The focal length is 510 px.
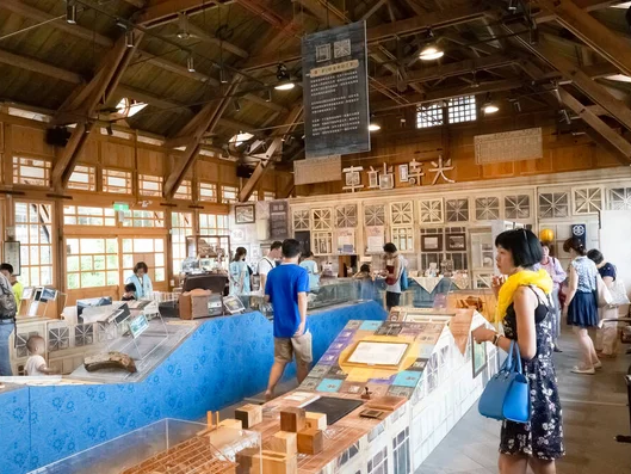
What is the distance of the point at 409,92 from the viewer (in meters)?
14.3

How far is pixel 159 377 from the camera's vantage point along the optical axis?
3.77 m

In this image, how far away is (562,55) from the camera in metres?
8.77

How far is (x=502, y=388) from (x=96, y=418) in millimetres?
2403

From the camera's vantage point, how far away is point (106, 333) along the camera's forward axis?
4.12m

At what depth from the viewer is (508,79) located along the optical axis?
1178 cm

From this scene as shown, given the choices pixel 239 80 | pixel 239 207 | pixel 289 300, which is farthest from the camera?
pixel 239 207

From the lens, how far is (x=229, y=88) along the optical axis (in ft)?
37.8

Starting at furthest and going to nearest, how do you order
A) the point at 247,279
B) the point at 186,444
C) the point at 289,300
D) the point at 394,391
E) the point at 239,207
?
the point at 239,207
the point at 247,279
the point at 289,300
the point at 394,391
the point at 186,444

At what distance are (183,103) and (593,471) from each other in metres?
11.4

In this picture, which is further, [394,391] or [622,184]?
[622,184]

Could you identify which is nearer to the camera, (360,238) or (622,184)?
(622,184)

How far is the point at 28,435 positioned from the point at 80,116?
330 inches

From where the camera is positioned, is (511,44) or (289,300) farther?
(511,44)

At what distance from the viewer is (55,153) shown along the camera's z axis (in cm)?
1023

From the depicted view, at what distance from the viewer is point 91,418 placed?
3129 mm

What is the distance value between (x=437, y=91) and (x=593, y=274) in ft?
28.5

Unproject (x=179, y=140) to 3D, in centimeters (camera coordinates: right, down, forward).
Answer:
(-335, -238, 1261)

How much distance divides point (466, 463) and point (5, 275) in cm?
495

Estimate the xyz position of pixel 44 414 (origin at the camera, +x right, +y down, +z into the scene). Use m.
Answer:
(-1.50, 0.99, 2.84)

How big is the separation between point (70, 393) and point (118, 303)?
339cm

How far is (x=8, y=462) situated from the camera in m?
2.64

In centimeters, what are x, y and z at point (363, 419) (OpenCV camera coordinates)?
(26, 98, 275)
